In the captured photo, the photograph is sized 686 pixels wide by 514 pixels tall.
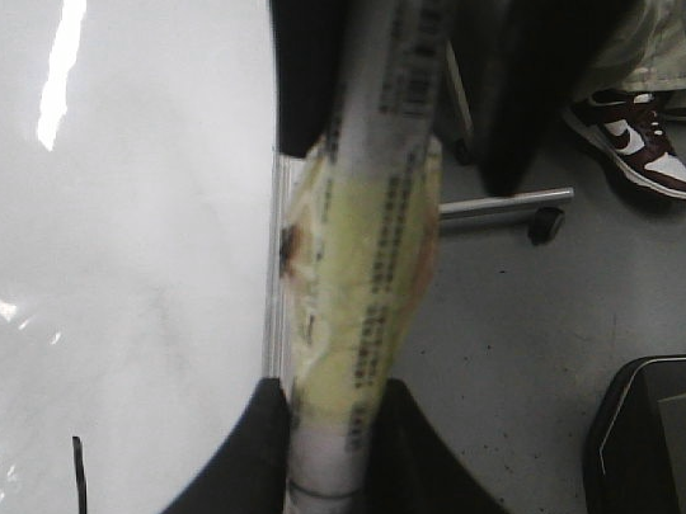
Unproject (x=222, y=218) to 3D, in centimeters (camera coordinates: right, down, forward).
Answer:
(-5.5, -1.7, 28.4)

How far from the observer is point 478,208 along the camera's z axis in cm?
116.0

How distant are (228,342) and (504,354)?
3.003 feet

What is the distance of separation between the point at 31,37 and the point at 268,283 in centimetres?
14.2

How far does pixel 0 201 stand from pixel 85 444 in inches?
3.67

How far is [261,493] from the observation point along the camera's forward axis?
0.252 feet

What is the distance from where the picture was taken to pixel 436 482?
80 millimetres

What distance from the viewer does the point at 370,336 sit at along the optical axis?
0.092 meters

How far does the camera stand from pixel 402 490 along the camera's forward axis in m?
0.079

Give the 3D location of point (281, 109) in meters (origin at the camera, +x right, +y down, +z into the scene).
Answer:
(-0.009, -0.021, 0.088)

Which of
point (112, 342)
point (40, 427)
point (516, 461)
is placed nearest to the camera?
point (40, 427)

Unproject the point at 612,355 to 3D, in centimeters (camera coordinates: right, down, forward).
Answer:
(45.1, 16.5, 106.5)

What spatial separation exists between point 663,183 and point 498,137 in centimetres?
115.7

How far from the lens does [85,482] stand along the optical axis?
21.5cm

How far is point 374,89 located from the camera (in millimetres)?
79

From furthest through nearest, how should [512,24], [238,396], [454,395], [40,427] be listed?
[454,395]
[238,396]
[40,427]
[512,24]

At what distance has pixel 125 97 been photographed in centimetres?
27.4

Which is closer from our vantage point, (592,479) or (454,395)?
(592,479)

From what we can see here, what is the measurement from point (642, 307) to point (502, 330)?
0.235m

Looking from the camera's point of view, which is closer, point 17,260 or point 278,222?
point 17,260

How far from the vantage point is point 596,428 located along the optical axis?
0.975m

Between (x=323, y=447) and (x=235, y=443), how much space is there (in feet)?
0.053

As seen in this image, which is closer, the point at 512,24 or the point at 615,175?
the point at 512,24
